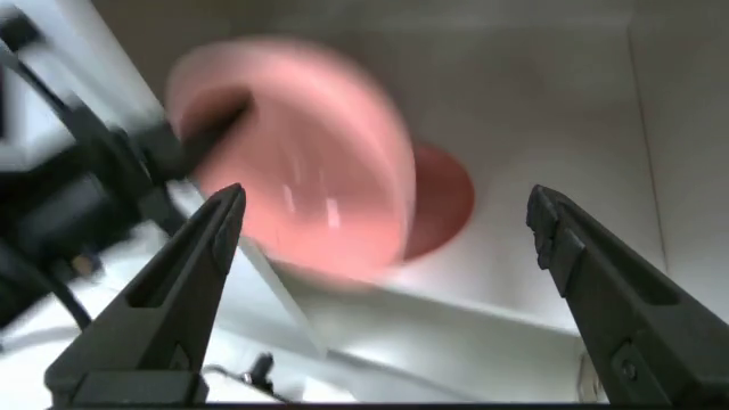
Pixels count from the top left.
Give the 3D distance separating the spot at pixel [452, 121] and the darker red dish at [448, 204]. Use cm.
About 12.7 cm, straight-line.
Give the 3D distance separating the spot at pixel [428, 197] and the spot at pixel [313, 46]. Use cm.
About 36.1 cm, straight-line.
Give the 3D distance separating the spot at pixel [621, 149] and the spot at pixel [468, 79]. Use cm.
About 20.1 cm, straight-line.
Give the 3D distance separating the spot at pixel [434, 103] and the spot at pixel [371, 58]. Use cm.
About 14.3 cm, straight-line.
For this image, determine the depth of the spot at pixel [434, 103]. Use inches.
It's about 18.7 in away.
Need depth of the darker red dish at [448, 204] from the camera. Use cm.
The camera is 37.6 cm from the darker red dish at [448, 204].
